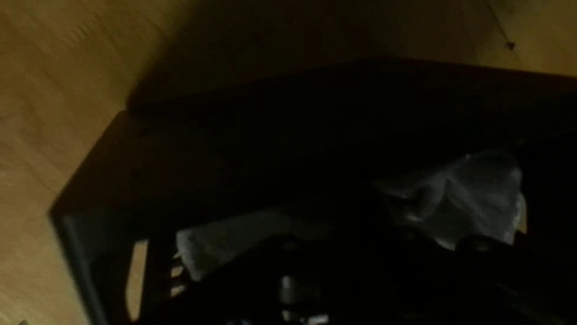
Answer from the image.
A straight line from the box @ x=250, y=138 to the grey-white cloth @ x=474, y=192 would be 7.6 cm long.
The z-distance from the camera to the grey-white cloth @ x=474, y=192 is 14.4 cm.
The box @ x=250, y=138 lies at roughly 11.9 cm from the camera.
The vector from the spot at x=513, y=32 to the spot at x=108, y=69 has a length of 22.1 cm.
The spot at x=513, y=32 sits 25.2 cm from the camera.
Looking at the spot at x=57, y=122 and the spot at x=308, y=122, the one further back is the spot at x=57, y=122.
The distance of the spot at x=57, y=122 from the spot at x=308, y=122 is about 14.3 cm.
